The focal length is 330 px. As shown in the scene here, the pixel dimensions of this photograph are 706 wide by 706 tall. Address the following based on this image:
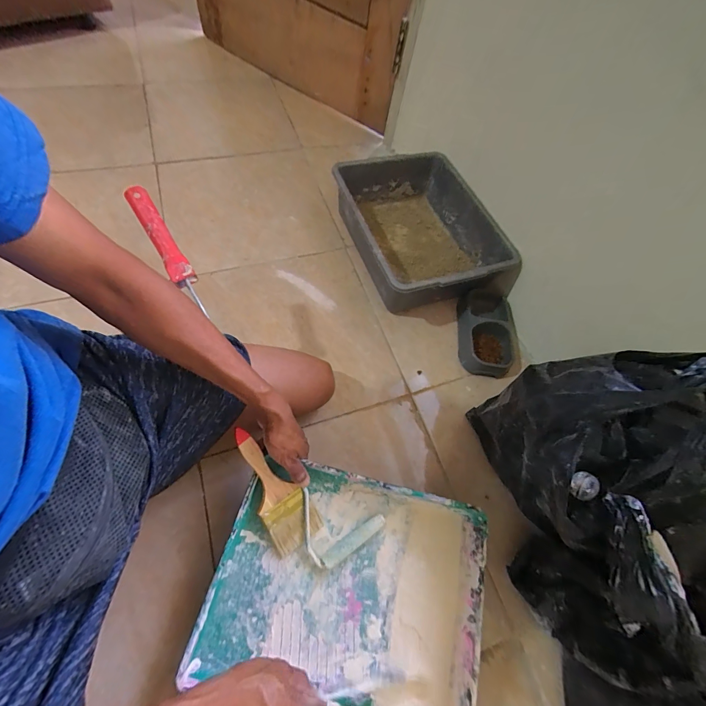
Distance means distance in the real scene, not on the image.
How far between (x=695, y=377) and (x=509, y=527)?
0.362m

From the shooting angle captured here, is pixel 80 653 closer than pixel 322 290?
Yes

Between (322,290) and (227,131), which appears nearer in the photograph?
(322,290)

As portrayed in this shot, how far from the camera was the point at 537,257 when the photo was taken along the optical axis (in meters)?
0.770

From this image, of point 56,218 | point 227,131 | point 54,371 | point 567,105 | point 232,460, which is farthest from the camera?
point 227,131

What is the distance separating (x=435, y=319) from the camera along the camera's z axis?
0.730 meters

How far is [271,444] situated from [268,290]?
0.399m

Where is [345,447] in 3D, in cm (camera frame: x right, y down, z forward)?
(-1.4, 16.7, 57.5)

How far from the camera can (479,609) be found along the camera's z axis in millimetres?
425

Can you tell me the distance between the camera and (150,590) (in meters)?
0.454

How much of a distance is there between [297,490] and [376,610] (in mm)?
192

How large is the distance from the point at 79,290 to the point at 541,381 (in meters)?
0.514

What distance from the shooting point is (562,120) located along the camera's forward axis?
0.702 m

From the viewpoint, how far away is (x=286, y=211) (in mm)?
804

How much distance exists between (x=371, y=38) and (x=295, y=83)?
0.330 metres

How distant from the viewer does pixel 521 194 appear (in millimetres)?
993

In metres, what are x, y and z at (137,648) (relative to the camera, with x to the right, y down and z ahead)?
(-0.279, 0.383, 0.423)

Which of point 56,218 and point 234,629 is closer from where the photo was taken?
point 56,218

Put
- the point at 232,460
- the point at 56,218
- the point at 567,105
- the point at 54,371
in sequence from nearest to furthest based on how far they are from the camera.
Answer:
the point at 56,218 → the point at 54,371 → the point at 232,460 → the point at 567,105

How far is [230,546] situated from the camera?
1.382 ft

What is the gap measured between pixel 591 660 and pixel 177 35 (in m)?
1.712

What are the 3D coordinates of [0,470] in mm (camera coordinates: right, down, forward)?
(-242, 80, 224)

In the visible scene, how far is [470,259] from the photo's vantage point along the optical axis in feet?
2.555
